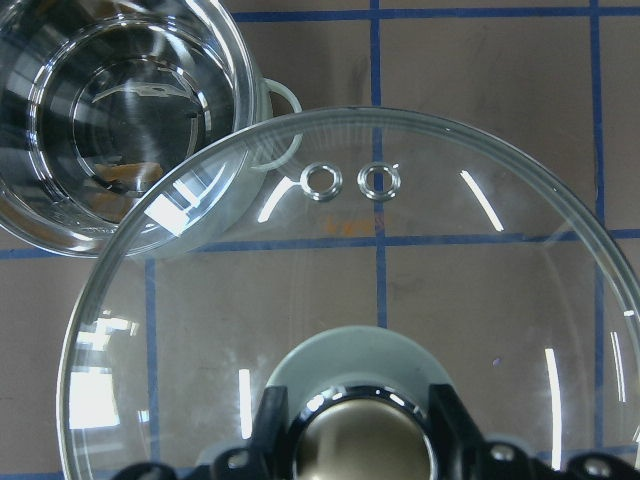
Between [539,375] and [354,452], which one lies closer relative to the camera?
[354,452]

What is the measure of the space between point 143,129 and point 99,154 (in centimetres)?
4.7

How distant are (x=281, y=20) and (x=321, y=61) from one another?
0.192 ft

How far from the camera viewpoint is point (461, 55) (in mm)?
481

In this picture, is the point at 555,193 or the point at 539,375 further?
the point at 539,375

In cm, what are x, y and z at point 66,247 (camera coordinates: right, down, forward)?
(-19.7, 0.8, 35.0)

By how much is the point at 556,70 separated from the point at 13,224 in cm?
52.5

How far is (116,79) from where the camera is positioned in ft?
1.403

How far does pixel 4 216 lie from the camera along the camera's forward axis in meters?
0.349

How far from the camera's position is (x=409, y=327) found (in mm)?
488

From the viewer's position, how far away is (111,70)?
42.5 centimetres

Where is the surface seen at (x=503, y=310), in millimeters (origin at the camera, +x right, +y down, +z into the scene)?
(183, 76, 478)

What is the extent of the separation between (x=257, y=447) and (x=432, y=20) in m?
0.477

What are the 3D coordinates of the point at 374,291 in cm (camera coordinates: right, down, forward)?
(5.1, 5.7, 48.2)

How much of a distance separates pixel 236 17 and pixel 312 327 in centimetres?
32.3

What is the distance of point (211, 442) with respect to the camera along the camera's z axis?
0.255 m

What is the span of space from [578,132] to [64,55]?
0.507 metres

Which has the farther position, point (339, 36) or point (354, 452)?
point (339, 36)

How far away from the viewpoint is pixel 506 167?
20.3 cm

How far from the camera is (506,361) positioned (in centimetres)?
47.9

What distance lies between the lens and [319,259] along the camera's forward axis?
0.419 metres

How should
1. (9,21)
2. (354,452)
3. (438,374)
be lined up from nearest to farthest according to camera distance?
(354,452), (438,374), (9,21)

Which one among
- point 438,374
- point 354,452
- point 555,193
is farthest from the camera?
point 555,193
